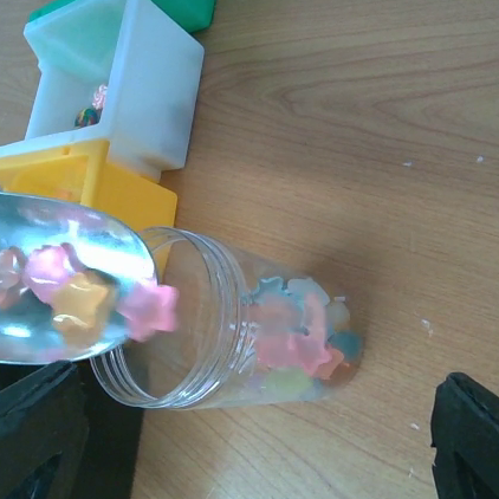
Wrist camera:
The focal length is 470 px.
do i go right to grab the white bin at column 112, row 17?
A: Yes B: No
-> B: No
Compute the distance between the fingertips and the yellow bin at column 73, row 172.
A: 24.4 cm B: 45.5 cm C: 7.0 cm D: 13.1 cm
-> A: 24.4 cm
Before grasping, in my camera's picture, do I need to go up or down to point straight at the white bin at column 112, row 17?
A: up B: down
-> A: up
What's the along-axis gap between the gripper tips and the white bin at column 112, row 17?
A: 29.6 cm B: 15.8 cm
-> A: 29.6 cm
